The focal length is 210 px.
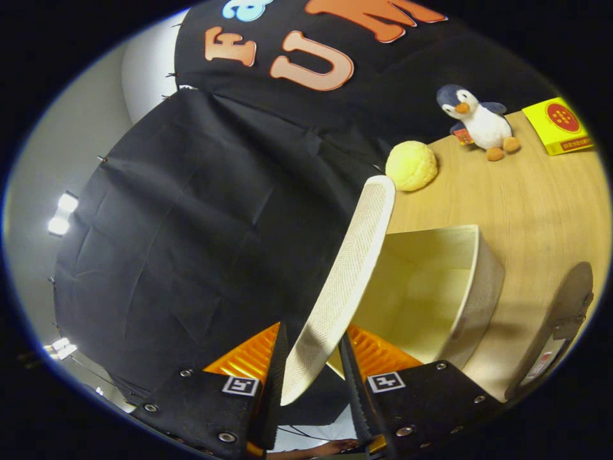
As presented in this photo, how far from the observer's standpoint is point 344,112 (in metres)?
0.792

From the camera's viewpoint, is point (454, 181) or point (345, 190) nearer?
point (454, 181)

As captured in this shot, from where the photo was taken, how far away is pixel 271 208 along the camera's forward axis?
92.5 cm

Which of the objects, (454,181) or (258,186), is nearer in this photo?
(454,181)

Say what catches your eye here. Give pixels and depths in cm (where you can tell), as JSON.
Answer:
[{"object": "storage box", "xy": [454, 287], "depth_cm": 30.3}, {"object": "yellow ball", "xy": [411, 166], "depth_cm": 49.4}, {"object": "toy penguin", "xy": [477, 121]}, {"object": "yellow packet", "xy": [560, 126]}, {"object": "dark shoe", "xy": [557, 326]}, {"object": "desk", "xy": [531, 204]}]

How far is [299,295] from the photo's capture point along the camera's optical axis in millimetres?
890

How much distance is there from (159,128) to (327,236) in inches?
44.70

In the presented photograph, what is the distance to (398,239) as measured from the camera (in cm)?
33.7

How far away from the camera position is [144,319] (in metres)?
0.581

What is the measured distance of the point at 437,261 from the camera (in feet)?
1.095

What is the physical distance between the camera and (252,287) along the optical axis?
81.6cm

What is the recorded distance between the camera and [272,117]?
3.099 feet

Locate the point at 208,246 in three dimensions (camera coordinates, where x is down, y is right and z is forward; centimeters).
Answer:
(7.2, -39.6, 78.0)

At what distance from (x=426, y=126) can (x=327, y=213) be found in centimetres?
67.3

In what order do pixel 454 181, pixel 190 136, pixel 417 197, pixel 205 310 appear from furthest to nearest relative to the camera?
pixel 190 136, pixel 205 310, pixel 417 197, pixel 454 181

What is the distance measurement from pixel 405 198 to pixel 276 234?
55.6cm

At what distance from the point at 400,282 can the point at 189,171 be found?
3.120 ft

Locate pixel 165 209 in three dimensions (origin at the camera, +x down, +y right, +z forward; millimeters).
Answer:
(-107, -597, 739)
